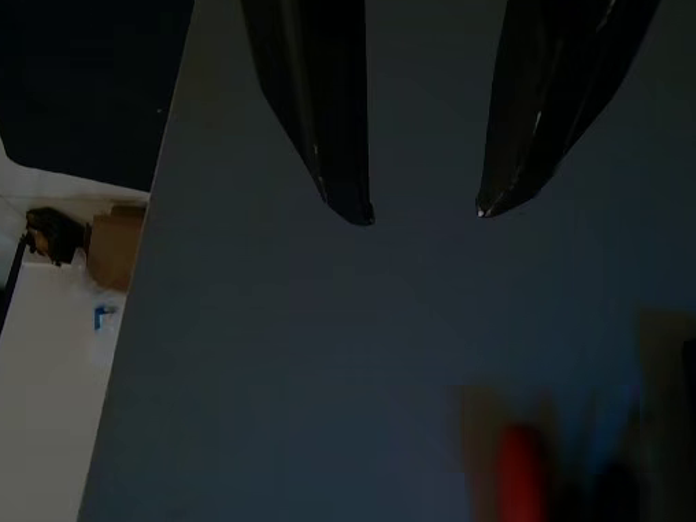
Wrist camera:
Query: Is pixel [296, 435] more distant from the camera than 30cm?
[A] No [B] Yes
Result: [A] No
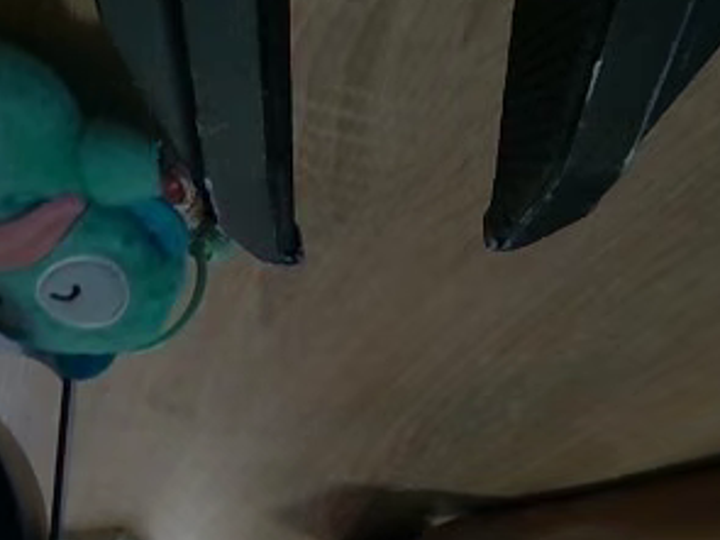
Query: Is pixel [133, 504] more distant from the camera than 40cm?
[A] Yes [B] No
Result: [A] Yes
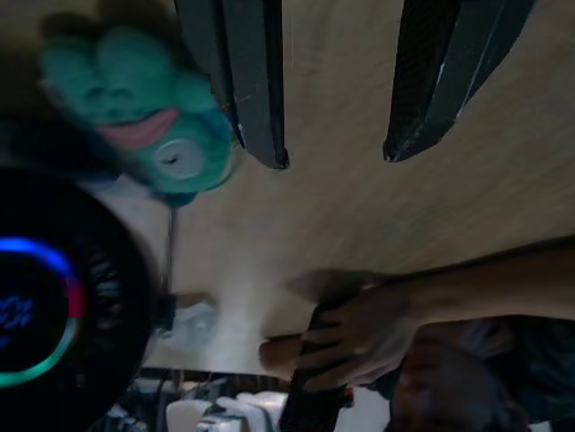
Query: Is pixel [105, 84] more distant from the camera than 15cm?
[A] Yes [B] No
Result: [A] Yes
